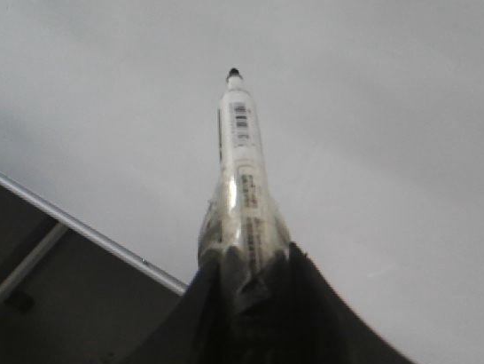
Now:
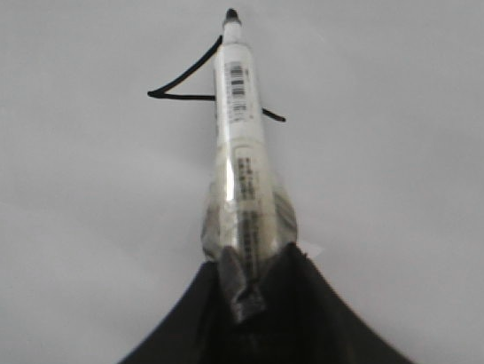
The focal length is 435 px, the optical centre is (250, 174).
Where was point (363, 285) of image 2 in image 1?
[453, 192]
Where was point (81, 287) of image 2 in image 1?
hidden
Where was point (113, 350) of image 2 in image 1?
hidden
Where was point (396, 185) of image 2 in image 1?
out of view
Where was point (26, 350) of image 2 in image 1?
[181, 246]
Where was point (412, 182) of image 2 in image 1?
out of view
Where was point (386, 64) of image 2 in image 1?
out of view
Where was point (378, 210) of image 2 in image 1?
[471, 134]
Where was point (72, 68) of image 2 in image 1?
[275, 33]
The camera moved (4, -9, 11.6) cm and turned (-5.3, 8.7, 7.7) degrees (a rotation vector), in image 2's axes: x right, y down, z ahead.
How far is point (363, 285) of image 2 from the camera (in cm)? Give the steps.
In image 1: (453, 192)
Lens distortion: small
Corrected for the turn = (453, 192) rotated by (5.3, -8.7, -7.7) degrees = (376, 130)
Shift in y = 130 − 285 = -155 px
Pixels from centre = 130 − 174 = -44 px
Depth = (focal length × move down − pixels from centre × move ahead) / shift = (435 × (-9) − (-44) × 11.6) / (-155) = (-3915 − (-510.4)) / (-155) = -3404.6 / (-155) = 22.0 cm
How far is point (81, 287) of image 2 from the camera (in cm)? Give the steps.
In image 1: hidden, so can't triangulate
Estimated depth ≈ 29.2 cm
